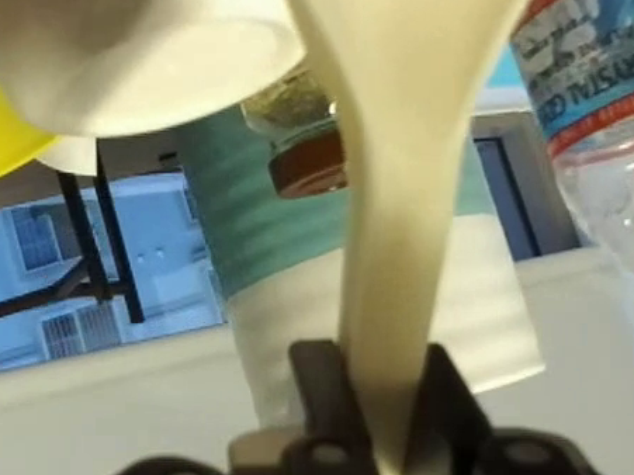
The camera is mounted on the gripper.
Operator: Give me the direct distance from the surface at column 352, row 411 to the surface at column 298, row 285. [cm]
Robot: It comes to 28.0 cm.
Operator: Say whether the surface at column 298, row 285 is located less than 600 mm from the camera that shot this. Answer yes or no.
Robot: yes
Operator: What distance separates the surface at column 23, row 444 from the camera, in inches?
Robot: Around 36.7 in.
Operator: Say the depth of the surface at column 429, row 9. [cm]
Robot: 14.0 cm, roughly.
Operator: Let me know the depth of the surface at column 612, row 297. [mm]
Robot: Its depth is about 1462 mm.
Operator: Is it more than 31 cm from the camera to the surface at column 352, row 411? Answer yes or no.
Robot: no
